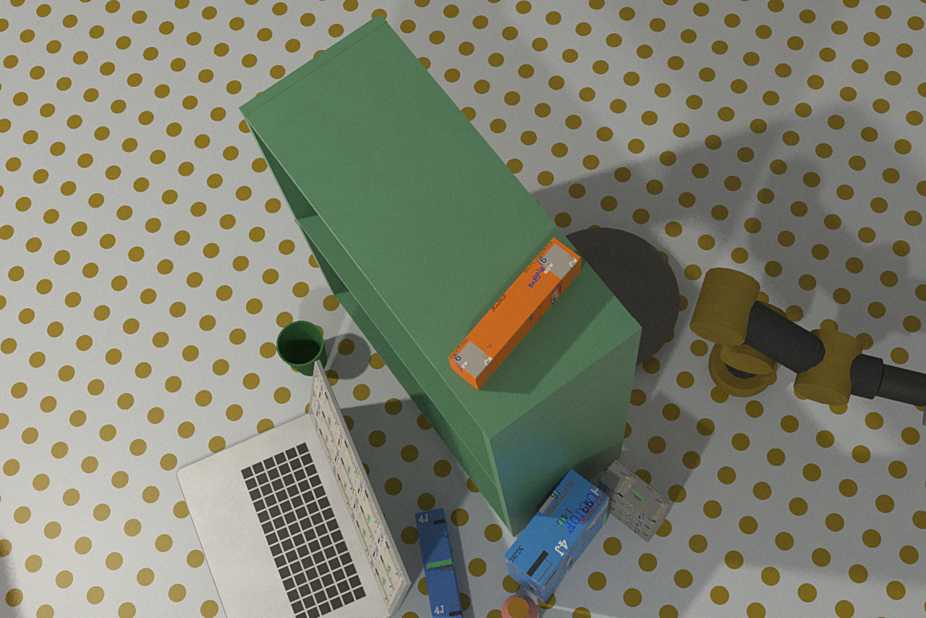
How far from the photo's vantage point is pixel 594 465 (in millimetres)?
1933

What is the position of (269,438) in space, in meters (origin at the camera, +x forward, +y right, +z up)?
(2.063, -0.310, -0.207)

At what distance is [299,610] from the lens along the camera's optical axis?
6.456ft

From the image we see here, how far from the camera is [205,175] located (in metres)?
2.242

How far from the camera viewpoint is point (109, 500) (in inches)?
81.18

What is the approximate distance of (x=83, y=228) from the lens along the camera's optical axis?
7.304 feet

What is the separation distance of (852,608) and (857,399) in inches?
12.77

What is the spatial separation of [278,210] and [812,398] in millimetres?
939

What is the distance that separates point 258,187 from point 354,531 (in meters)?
0.626

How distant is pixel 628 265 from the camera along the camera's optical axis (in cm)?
211.9

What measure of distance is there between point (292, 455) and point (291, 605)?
0.234 meters

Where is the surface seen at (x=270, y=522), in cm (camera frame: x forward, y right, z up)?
(201.7, -30.0, -33.3)

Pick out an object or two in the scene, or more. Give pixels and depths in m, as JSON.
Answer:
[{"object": "laptop", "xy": [295, 522], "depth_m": 2.015}]

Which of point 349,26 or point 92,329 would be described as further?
point 349,26

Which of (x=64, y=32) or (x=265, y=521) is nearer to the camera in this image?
(x=265, y=521)

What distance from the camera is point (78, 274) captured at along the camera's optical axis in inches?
86.53

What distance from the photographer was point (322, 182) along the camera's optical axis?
1509mm

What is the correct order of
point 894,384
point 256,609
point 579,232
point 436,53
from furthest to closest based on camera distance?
1. point 436,53
2. point 579,232
3. point 256,609
4. point 894,384
